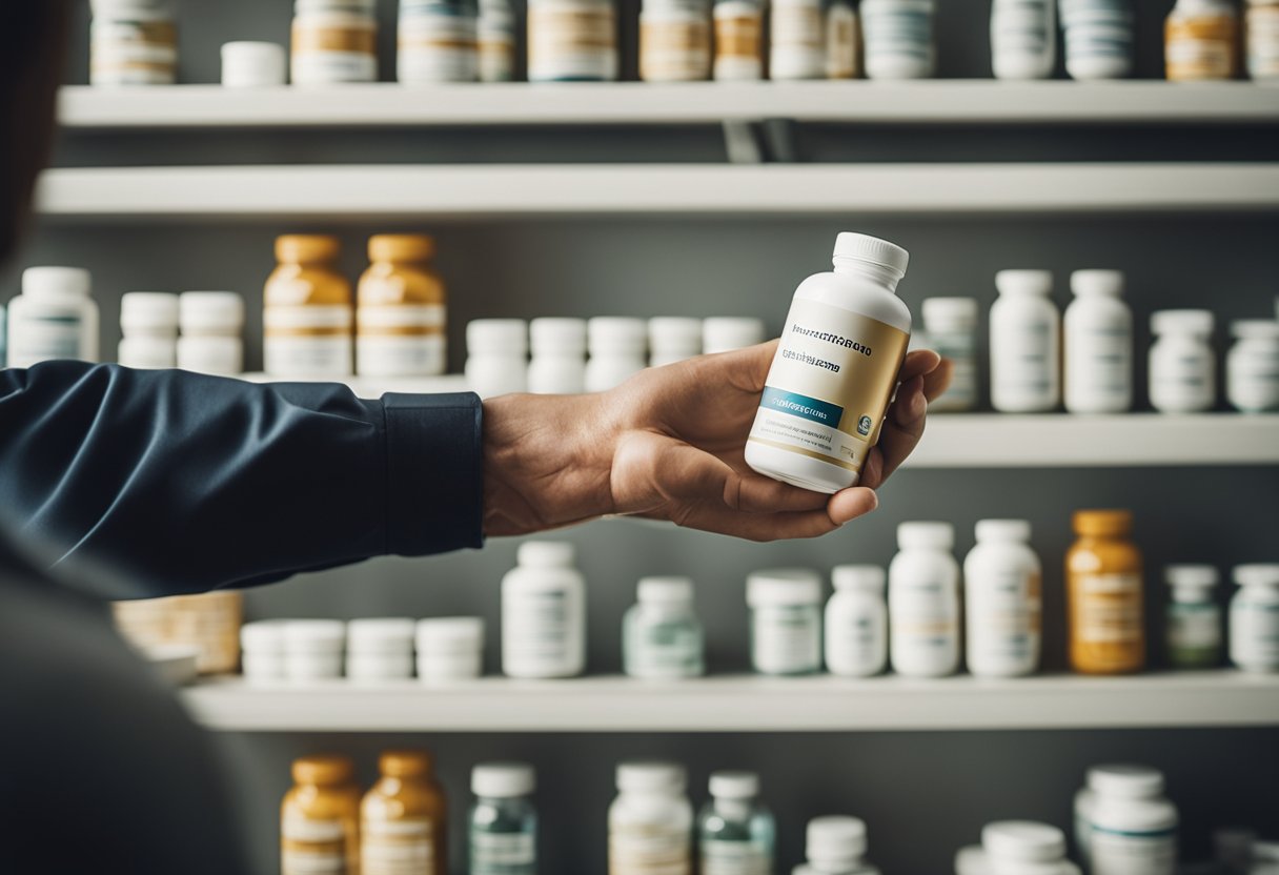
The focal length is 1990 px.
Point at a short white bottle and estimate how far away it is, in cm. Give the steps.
Pixel: (924, 602)
Edge pixels: (924, 522), (924, 677)
Apparent span = 677 - 522 = 155 px
Actual span ~ 10.6 cm
Depth = focal length * actual span / apparent span = 1990 * 10.6 / 155 = 136.1 cm
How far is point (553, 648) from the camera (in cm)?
136.8
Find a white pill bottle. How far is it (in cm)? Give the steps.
Pixel: (833, 368)
Edge pixels: (794, 484), (879, 241)
Apparent span = sqrt((879 - 794)**2 + (484 - 241)**2) = 257 px
Actual span ~ 12.7 cm
Depth = focal length * actual span / apparent span = 1990 * 12.7 / 257 = 98.3 cm
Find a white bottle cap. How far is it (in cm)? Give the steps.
Pixel: (1023, 840)
Edge pixels: (981, 838), (1064, 845)
Apparent span = sqrt((1064 - 981)**2 + (845 - 838)**2) = 83 px
Actual span ~ 5.7 cm
Depth = focal length * actual span / apparent span = 1990 * 5.7 / 83 = 136.7 cm
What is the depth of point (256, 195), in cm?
134.8
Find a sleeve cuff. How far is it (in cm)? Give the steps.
Pixel: (433, 473)
Edge pixels: (431, 553), (433, 395)
Apparent span = sqrt((433 - 431)**2 + (553 - 395)**2) = 158 px
Actual span ~ 8.1 cm
Depth = focal length * actual span / apparent span = 1990 * 8.1 / 158 = 102.0 cm
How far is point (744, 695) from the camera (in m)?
1.329
